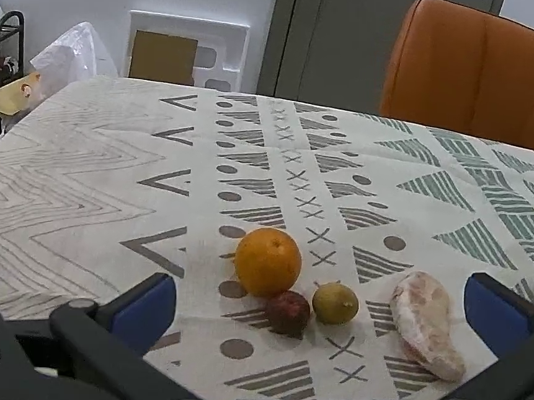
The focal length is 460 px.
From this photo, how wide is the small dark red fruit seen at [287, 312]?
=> 26 mm
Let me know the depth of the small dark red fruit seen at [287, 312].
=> 248 mm
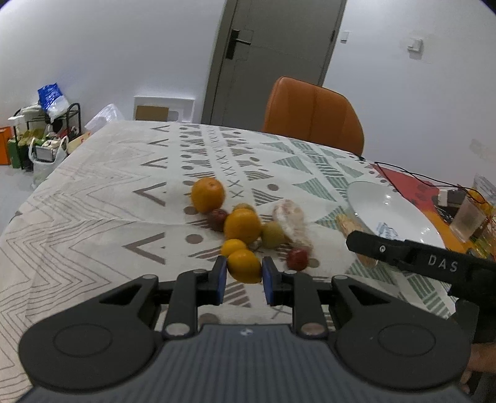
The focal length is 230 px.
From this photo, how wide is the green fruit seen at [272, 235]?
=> 24 mm
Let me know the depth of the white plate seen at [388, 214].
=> 358 mm
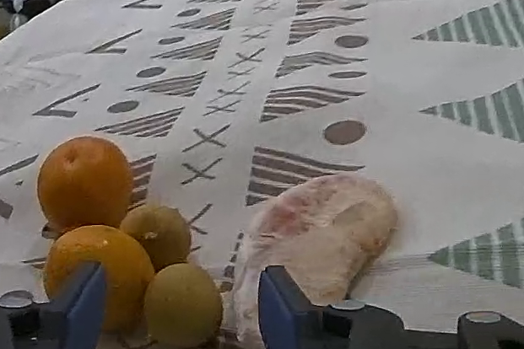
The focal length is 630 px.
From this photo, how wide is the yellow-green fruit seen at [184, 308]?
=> 25 mm
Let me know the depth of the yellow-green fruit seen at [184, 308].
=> 189 mm
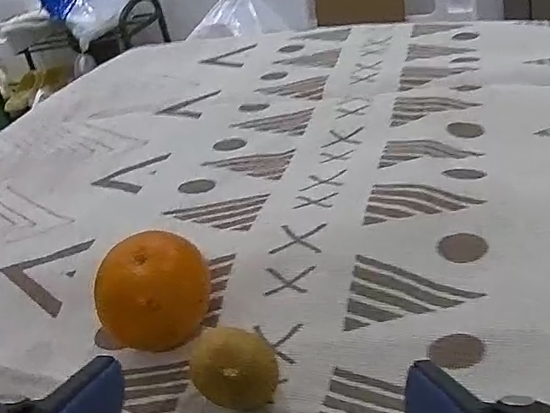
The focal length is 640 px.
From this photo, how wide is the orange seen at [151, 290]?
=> 39 mm
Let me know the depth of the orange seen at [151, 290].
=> 205 mm
